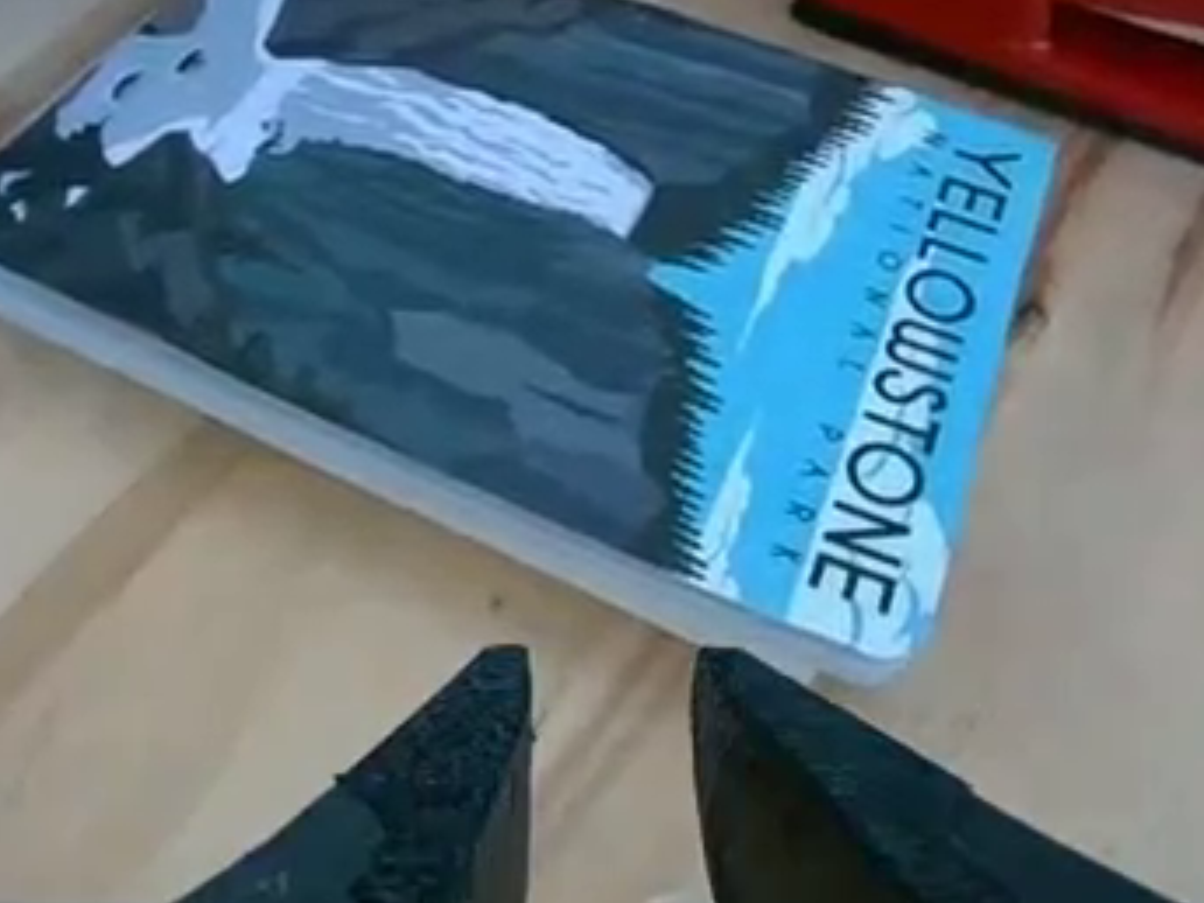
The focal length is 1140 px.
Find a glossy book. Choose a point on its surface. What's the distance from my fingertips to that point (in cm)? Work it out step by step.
Where the fingertips would meet: pixel (580, 700), depth ≈ 11.0 cm
Glossy book: pixel (502, 267), depth ≈ 24.2 cm
Ahead = object depth - fingertip depth = 24.2 - 11.0 = 13.2 cm
Right of the fingertips ≈ -0.4 cm
Down from the fingertips ≈ -6.9 cm
Distance = √(ahead² + right² + down²) = √(13.2² + (-0.4)² + (-6.9)²) = 14.9 cm
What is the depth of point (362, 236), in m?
0.243
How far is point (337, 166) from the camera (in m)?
0.254
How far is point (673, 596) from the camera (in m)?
0.212
